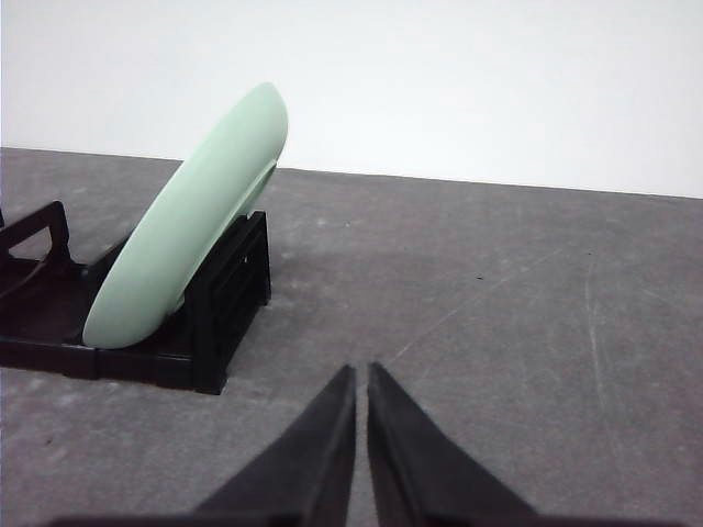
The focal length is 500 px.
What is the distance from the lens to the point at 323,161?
729 millimetres

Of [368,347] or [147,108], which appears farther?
[147,108]

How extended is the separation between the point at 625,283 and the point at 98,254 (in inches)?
19.46

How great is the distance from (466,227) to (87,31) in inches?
22.97

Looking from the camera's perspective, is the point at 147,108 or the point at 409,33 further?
the point at 147,108

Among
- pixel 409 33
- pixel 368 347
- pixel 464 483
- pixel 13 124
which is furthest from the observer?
pixel 13 124

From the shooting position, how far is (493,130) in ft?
2.231

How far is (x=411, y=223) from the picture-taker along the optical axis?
22.39 inches

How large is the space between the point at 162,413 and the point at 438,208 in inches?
16.31

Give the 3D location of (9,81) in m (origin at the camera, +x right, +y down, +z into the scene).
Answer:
(-0.519, -0.266, 0.731)

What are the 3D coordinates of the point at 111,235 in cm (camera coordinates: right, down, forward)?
(-25.5, -2.7, 51.0)

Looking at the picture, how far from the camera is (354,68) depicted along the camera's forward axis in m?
0.667

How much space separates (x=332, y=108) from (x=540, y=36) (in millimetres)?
282

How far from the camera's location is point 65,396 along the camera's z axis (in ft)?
1.004

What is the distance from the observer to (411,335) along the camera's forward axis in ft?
1.231

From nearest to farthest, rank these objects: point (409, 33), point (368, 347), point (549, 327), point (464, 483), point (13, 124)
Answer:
1. point (464, 483)
2. point (368, 347)
3. point (549, 327)
4. point (409, 33)
5. point (13, 124)

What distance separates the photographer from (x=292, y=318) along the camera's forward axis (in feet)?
1.278

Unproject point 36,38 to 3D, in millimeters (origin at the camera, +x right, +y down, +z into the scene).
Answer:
(-457, -315, 699)

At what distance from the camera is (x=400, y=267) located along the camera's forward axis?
474 millimetres

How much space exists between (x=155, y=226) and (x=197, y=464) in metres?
0.129

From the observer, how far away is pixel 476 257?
49.6 centimetres

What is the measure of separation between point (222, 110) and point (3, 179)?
0.963 feet

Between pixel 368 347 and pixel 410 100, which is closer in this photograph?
pixel 368 347
